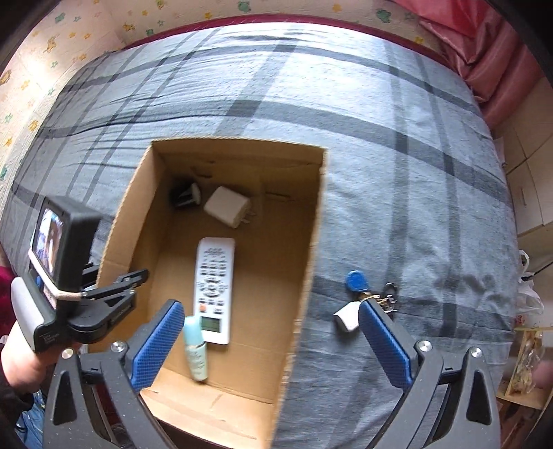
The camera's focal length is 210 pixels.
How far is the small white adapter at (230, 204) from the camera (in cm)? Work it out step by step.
Actual size ≈ 4.4 cm
Endpoints: (222, 222), (236, 193)
Size in the image = sqrt((236 - 222)^2 + (222 - 193)^2) = 32 px
Distance = focal length * actual size / size in the image = 210 * 4.4 / 32 = 28.9 cm
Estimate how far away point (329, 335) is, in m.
0.24
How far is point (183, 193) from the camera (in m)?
0.28
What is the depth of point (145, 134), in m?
0.38
